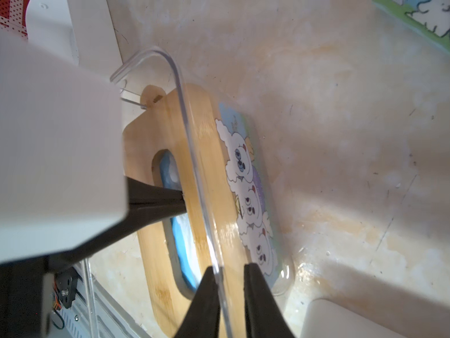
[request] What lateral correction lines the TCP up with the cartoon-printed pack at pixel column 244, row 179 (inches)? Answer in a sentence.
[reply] Lining my fingers up with the cartoon-printed pack at pixel column 244, row 179 takes a sideways move of 0.4 in to the right.
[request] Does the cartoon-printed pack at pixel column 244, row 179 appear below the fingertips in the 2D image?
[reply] No.
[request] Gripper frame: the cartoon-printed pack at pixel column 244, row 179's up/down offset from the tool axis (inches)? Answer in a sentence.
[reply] From the hand camera's perspective, the cartoon-printed pack at pixel column 244, row 179 is offset from the gripper centerline by 0.7 in up.
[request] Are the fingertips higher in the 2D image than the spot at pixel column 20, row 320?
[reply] Yes.
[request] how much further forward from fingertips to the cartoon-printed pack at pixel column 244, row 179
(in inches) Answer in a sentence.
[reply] The approach-axis offset between the TCP and the cartoon-printed pack at pixel column 244, row 179 is 2.6 in.
